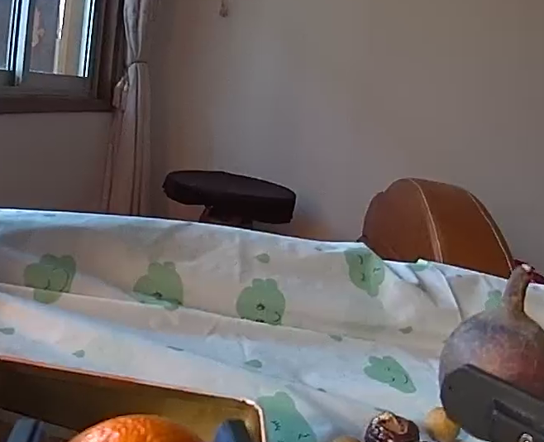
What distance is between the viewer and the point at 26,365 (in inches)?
8.95

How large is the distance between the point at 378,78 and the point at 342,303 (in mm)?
2242

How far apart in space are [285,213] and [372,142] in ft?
2.254

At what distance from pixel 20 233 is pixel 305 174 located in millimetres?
2259

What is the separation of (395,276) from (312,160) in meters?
2.132

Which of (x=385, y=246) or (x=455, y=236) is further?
(x=385, y=246)

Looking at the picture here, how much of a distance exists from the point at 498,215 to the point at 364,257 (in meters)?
2.324

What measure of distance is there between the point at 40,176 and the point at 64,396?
1766 mm

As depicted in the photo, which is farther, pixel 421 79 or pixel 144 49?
pixel 421 79

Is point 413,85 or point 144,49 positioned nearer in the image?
point 144,49

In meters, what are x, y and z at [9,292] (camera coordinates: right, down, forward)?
(-0.215, 0.056, 0.373)

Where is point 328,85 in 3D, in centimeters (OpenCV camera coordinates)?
(31.4, -69.1, 253.9)

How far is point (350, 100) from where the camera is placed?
8.341 ft

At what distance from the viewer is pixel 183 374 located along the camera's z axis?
1.071 feet

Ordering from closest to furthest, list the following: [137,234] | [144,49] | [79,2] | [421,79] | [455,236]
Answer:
[137,234]
[455,236]
[79,2]
[144,49]
[421,79]

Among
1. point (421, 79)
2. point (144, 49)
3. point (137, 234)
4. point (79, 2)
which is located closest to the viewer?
point (137, 234)

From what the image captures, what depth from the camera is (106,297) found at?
0.399 metres

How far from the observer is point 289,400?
1.063 feet

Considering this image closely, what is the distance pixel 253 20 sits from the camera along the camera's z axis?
251.0 cm

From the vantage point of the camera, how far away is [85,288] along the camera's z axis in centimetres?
39.9

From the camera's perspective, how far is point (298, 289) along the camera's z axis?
0.469 metres

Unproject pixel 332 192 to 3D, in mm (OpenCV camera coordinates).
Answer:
(319, -151, 2627)

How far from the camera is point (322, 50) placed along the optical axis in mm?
2508
